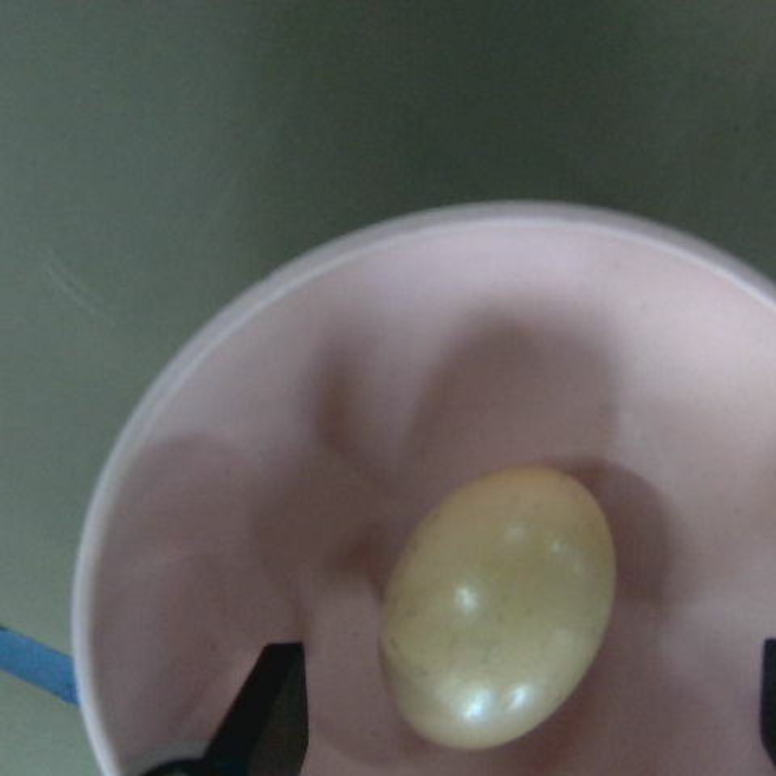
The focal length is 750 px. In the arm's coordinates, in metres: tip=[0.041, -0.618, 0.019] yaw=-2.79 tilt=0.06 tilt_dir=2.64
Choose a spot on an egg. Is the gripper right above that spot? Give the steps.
Egg: pixel (503, 577)
Where the gripper would land: (527, 658)
Gap right in the image ≈ -0.007 m
Gap up in the image ≈ 0.026 m
Image right, in the arm's axes = (cos(yaw), sin(yaw)) = (cos(-2.79), sin(-2.79)) = (-0.939, -0.344)
Image up, in the arm's axes = (-sin(yaw), cos(yaw)) = (0.344, -0.939)
Move = gap right × image right + gap up × image up = -0.007 × (-0.939, -0.344) + 0.026 × (0.344, -0.939) = (0.016, -0.022) m
Target = tip + move = (0.041, -0.618) + (0.016, -0.022) = (0.057, -0.640) m
Length of the move = √(0.016² + (-0.022)²) = 0.027 m
Lined up (within 0.02 m)? 0.027 ≥ 0.02, so no
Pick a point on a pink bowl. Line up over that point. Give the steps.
Pink bowl: pixel (438, 348)
Where the gripper would land: (527, 658)
Gap right in the image ≈ -0.018 m
Gap up in the image ≈ 0.068 m
Image right, in the arm's axes = (cos(yaw), sin(yaw)) = (cos(-2.79), sin(-2.79)) = (-0.939, -0.344)
Image up, in the arm's axes = (-sin(yaw), cos(yaw)) = (0.344, -0.939)
Move = gap right × image right + gap up × image up = -0.018 × (-0.939, -0.344) + 0.068 × (0.344, -0.939) = (0.040, -0.058) m
Target = tip + move = (0.041, -0.618) + (0.040, -0.058) = (0.081, -0.676) m
Length of the move = √(0.040² + (-0.058)²) = 0.070 m
Lined up before moving (within 0.02 m)? 0.070 ≥ 0.02, so no
